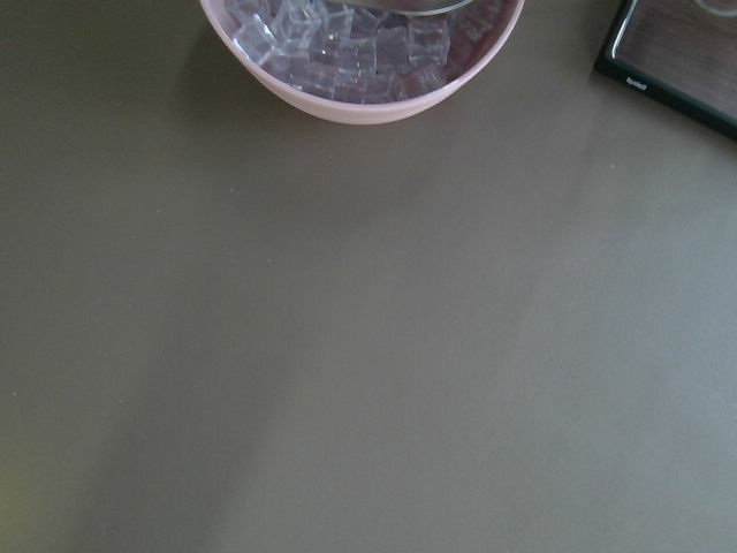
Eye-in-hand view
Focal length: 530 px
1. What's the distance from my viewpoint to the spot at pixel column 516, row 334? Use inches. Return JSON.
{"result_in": 15.2}
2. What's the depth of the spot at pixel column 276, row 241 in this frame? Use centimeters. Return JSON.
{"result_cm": 38.2}
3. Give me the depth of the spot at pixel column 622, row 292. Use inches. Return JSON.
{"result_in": 15.5}
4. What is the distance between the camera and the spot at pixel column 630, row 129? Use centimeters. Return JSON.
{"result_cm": 40.3}
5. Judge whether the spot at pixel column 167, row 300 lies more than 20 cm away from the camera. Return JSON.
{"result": true}
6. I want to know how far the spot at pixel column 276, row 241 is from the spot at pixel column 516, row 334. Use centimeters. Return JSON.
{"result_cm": 18.6}
